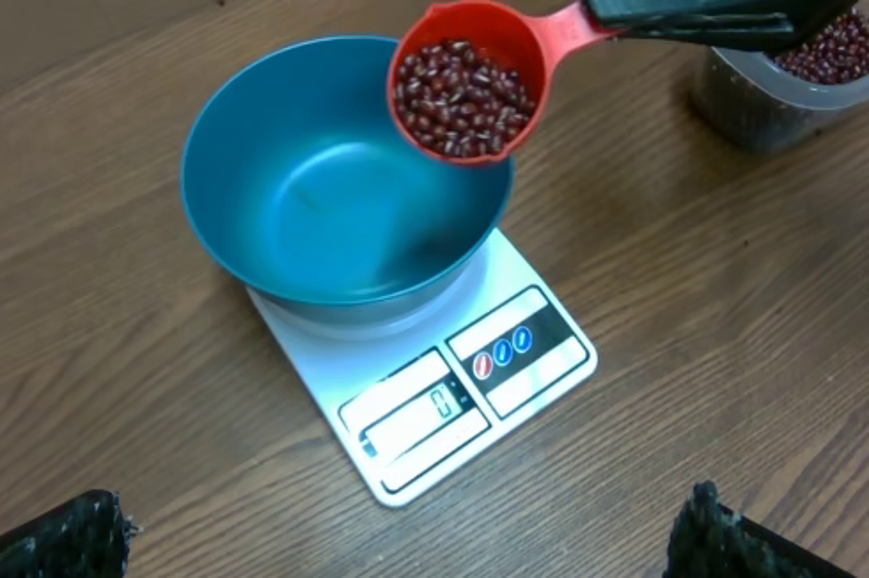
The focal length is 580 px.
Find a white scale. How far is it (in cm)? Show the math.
Position in the image: (426, 382)
Edge pixels: (318, 404), (533, 268)
Size in pixels = √((533 - 318)² + (404 - 268)²) = 254 px
Physical size ≈ 15.2 cm
Distance = focal length · physical size / size in pixels = 580 · 15.2 / 254 = 34.7 cm
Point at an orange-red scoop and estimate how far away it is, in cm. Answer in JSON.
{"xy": [529, 43], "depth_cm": 22.0}
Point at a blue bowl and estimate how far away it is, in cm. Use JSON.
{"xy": [336, 218], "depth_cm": 34.9}
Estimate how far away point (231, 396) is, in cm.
34.7
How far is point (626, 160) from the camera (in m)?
0.417
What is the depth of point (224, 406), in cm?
34.4
